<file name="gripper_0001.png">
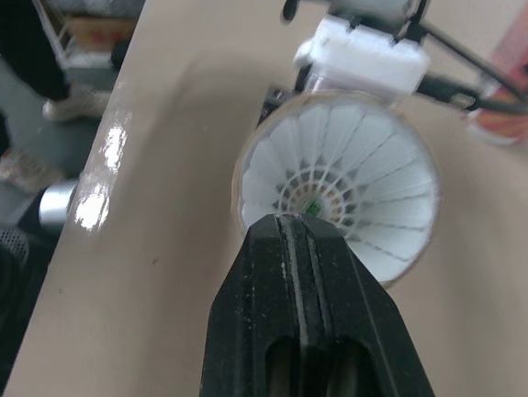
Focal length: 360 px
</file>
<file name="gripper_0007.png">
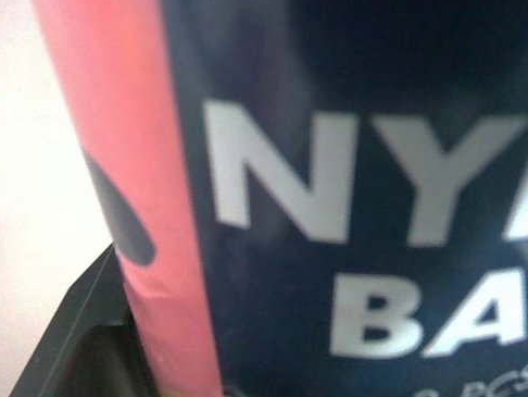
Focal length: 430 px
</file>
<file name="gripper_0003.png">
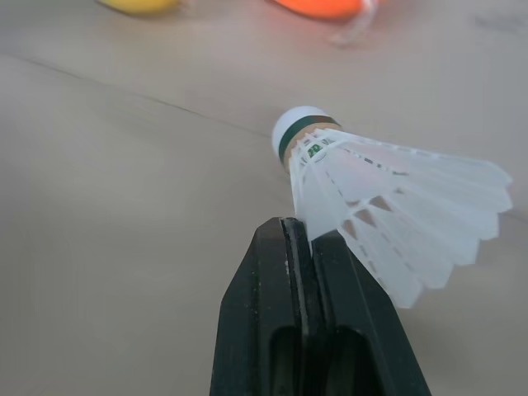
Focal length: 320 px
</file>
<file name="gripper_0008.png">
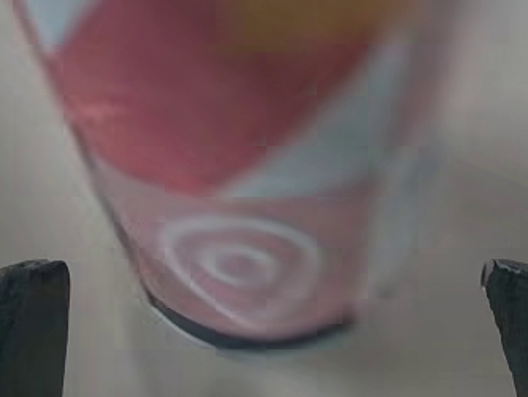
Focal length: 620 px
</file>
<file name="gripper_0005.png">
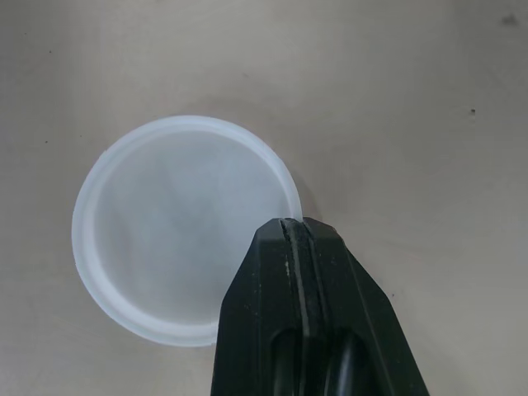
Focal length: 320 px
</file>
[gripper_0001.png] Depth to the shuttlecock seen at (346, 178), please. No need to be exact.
15 centimetres.

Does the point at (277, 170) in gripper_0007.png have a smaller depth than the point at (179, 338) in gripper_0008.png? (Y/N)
Y.

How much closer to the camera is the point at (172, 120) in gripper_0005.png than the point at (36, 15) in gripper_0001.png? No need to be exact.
88 centimetres.

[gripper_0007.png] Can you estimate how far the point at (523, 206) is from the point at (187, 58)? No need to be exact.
3 centimetres.

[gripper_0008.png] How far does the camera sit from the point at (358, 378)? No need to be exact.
12 centimetres.

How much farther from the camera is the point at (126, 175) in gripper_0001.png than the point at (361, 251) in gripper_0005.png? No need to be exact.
19 centimetres.

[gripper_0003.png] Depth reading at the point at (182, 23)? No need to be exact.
22 centimetres.

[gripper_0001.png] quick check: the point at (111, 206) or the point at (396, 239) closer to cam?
The point at (396, 239).

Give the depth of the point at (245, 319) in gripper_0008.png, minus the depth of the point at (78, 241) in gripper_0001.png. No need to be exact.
-14 centimetres.

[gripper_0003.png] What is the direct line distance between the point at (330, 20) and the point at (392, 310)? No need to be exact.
20 centimetres.

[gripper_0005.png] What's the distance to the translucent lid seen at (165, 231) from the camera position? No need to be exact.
11 centimetres.

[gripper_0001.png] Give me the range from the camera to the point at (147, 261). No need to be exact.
25 centimetres.

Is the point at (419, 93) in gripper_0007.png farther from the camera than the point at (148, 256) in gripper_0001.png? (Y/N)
N.

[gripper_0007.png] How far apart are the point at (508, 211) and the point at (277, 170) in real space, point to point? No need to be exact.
2 centimetres.

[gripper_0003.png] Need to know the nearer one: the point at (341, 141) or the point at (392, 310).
The point at (392, 310).

